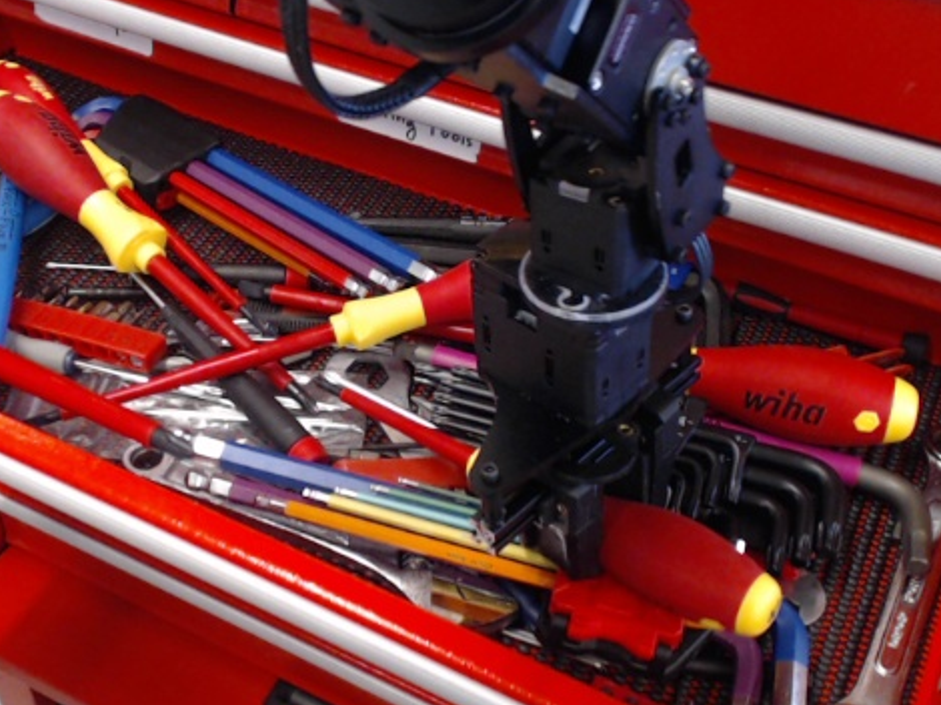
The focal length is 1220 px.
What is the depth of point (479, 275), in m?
0.349
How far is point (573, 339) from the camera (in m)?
0.333
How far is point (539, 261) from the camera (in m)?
0.329
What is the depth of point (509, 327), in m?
0.352
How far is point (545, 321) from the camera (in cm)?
33.8
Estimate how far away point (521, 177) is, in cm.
32.2
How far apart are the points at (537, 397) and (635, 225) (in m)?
0.074
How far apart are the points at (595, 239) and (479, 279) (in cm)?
4.8
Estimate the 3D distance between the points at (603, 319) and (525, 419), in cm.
5.0
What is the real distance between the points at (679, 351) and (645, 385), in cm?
2.2
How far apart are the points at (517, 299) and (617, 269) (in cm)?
3.8
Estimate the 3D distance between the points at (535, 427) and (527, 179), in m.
0.075
